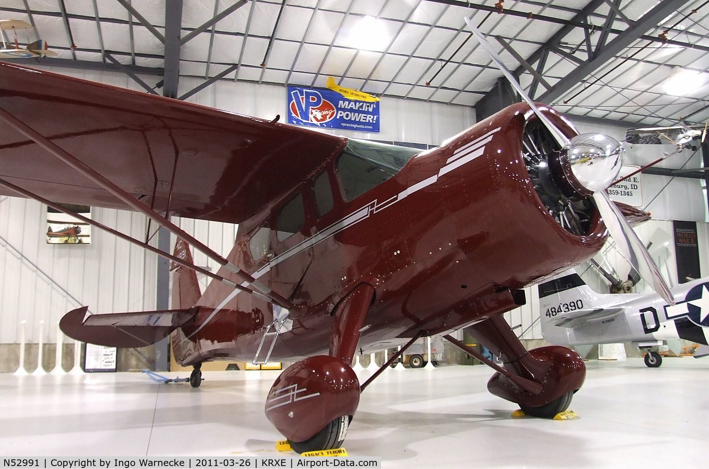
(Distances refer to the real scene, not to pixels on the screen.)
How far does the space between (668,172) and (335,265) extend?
23112 millimetres

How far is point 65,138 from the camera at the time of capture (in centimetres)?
377

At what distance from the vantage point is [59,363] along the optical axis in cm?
1290

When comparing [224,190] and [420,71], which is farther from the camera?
[420,71]

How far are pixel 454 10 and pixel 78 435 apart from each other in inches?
494

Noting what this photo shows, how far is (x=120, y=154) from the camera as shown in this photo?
160 inches

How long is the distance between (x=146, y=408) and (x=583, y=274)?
18.2 m

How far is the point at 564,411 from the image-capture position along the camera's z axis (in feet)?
14.0

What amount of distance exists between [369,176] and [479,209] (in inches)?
44.6

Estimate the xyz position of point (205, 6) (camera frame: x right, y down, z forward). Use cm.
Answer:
(-359, -550, 1166)

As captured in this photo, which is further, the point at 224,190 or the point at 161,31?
the point at 161,31

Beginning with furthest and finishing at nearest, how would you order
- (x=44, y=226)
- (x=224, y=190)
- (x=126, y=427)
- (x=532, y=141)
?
(x=44, y=226) > (x=224, y=190) > (x=126, y=427) > (x=532, y=141)

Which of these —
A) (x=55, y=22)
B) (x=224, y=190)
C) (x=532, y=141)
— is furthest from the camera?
(x=55, y=22)

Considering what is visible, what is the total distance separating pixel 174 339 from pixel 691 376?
9.67m

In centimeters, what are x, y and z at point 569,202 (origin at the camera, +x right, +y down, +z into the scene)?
(142, -21, 321)

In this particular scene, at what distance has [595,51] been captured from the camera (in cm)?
1280

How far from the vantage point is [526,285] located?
3381mm

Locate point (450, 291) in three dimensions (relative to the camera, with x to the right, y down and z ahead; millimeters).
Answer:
(678, 402, 3410)

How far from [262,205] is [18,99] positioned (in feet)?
7.57

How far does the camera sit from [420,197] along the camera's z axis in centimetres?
337

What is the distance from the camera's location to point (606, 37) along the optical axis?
12.5 meters

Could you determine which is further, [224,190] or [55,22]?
[55,22]

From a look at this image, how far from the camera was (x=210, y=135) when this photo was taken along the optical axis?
12.7 ft
